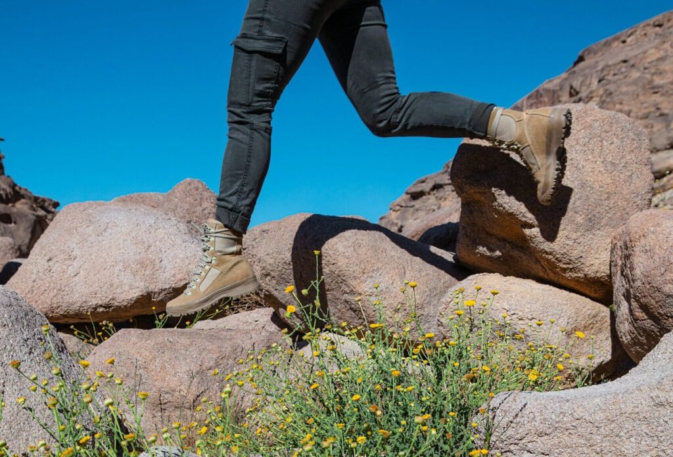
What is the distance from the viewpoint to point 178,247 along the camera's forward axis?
4324mm

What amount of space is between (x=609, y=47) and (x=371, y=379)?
13759 mm

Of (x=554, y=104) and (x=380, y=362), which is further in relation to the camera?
(x=554, y=104)

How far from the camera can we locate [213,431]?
2725 millimetres

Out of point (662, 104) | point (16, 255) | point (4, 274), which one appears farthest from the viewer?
point (662, 104)

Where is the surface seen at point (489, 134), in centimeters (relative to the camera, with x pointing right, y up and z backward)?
(74, 46, -301)

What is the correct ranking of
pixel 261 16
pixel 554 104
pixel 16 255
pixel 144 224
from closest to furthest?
pixel 261 16 < pixel 144 224 < pixel 16 255 < pixel 554 104

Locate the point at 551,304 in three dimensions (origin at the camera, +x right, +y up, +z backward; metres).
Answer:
(1.08, -0.38, -3.11)

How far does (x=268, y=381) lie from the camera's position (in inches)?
98.0

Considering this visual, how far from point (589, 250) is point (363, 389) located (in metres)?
1.61

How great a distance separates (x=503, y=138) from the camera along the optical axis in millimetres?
3004

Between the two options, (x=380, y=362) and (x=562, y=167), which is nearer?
(x=380, y=362)

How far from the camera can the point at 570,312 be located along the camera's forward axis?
3.10 m

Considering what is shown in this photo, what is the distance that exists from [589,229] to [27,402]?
2584 mm

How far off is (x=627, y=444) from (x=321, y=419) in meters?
0.92

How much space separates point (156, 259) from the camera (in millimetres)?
4223

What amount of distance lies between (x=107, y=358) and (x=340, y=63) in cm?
194

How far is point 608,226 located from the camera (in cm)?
310

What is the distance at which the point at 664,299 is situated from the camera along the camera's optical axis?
246cm

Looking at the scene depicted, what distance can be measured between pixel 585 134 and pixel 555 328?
100cm

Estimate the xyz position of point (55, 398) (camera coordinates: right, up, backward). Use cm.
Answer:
(-77, -46, -170)

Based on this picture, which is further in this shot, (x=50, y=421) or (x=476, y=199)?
(x=476, y=199)

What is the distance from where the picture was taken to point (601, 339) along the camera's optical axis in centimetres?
316
